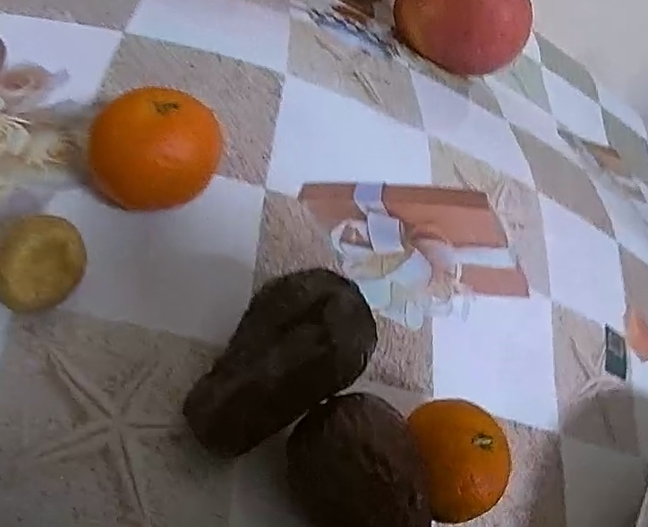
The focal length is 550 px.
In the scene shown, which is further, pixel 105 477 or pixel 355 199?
pixel 355 199

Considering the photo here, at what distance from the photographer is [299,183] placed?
0.196 m

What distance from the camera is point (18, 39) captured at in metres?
0.179

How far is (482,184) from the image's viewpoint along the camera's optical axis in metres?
0.246

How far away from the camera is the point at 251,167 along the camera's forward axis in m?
0.191

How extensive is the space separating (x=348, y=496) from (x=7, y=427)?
0.085 m

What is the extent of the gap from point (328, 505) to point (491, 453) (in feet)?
0.168

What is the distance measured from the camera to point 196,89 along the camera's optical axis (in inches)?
7.82

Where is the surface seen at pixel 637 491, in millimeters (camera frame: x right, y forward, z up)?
(151, 212, -94)

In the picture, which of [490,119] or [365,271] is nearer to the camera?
[365,271]

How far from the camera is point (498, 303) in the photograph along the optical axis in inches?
8.47

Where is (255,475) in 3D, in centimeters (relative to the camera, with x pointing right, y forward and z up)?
(-1.8, 13.6, -5.5)

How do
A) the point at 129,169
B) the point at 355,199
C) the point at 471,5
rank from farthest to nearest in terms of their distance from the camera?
the point at 471,5 > the point at 355,199 > the point at 129,169

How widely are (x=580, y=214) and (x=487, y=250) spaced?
0.093 m

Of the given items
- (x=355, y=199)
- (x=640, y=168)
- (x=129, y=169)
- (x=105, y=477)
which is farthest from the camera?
(x=640, y=168)

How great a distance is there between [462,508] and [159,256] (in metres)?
0.113

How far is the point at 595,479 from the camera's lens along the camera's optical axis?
200mm

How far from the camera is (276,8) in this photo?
0.259 m

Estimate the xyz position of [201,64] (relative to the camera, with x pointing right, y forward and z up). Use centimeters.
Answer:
(-4.5, 20.7, 8.2)

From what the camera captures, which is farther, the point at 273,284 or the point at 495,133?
the point at 495,133

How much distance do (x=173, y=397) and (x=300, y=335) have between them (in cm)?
4.0

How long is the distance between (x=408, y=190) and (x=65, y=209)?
0.129 m

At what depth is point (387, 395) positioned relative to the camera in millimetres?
169
